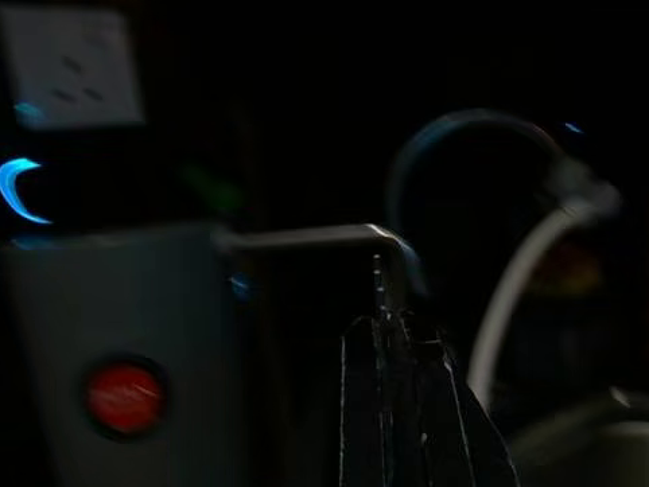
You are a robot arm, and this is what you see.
Which one is more distant from the lens: the spot at column 85, row 101 or the spot at column 443, row 373?
The spot at column 85, row 101

Which one is more distant from the lens: the spot at column 395, row 401 or the spot at column 173, row 253?
The spot at column 173, row 253

How far do you reckon the spot at column 187, row 388 is from the spot at column 173, row 253 in centimeters?
7 centimetres

The spot at column 150, row 445 is how far from the camera in centimeters?
29 centimetres

Looking at this photo, what's the depth of the spot at column 193, row 445 in centimeters?
30 centimetres

